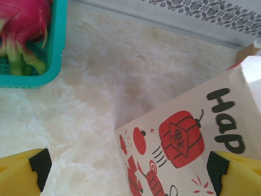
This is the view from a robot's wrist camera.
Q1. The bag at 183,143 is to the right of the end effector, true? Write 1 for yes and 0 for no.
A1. 1

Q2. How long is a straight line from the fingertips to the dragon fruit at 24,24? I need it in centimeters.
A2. 28.7 cm

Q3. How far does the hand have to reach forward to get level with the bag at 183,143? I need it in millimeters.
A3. 40 mm

